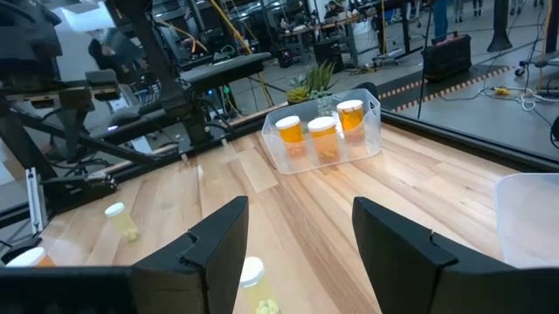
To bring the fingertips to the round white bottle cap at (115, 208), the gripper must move 25.5 centimetres left, 16.5 centimetres down and 27.3 centimetres forward.
